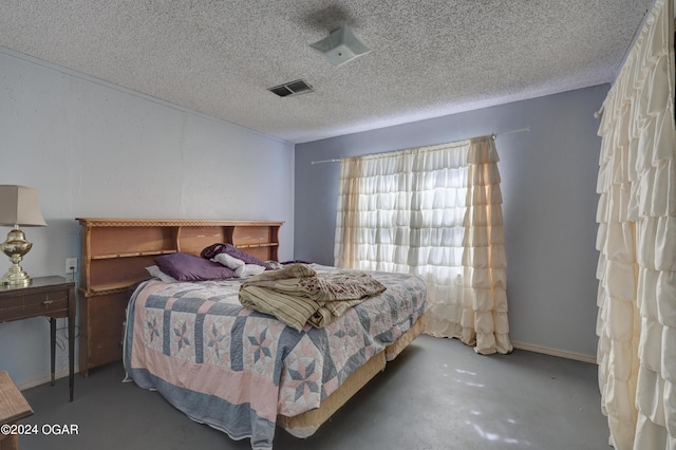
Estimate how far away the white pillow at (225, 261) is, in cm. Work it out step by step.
Edge pixels: (215, 255), (242, 267)
True span ≈ 30.3 cm
Span in the image = √((242 − 215)² + (267 − 255)²) = 30 px
Focal length ≈ 300 px
Depth = focal length × true span / span in the image = 300 × 30.3 / 30 = 303.0 cm
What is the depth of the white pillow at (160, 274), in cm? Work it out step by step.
Edge pixels: (145, 268), (178, 282)
True span ≈ 32.2 cm
Span in the image = √((178 − 145)² + (282 − 268)²) = 36 px
Depth = focal length × true span / span in the image = 300 × 32.2 / 36 = 268.3 cm
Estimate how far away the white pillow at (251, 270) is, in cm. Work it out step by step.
Edge pixels: (235, 275), (265, 267)
True span ≈ 31.1 cm
Span in the image = √((265 − 235)² + (275 − 267)²) = 31 px
Depth = focal length × true span / span in the image = 300 × 31.1 / 31 = 301.0 cm
